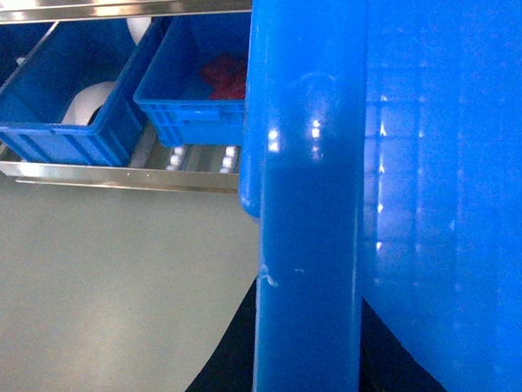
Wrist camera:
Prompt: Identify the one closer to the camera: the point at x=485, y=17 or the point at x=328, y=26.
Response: The point at x=328, y=26.

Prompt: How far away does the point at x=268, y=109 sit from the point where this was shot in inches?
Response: 2.5 inches.

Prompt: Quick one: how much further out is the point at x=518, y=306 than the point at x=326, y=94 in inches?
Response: 5.0 inches.

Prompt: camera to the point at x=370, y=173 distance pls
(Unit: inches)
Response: 8.7 inches.

